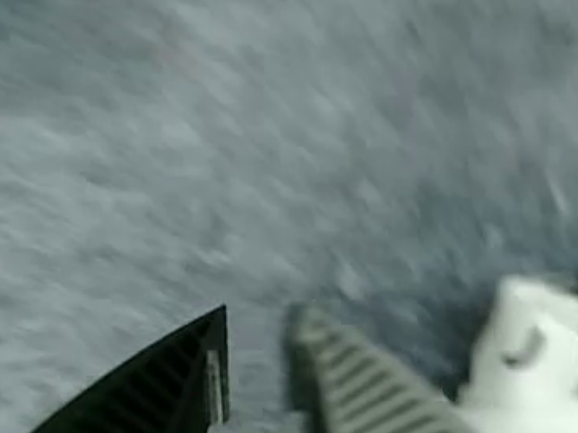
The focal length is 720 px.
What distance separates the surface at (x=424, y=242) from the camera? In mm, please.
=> around 181 mm
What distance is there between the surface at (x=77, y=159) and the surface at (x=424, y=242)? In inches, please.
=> around 3.4 in
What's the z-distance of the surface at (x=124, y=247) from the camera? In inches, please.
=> around 6.9 in
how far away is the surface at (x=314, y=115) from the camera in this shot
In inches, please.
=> around 6.7 in
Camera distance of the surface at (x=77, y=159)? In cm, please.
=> around 16.8 cm
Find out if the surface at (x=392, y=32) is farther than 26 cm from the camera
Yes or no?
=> no
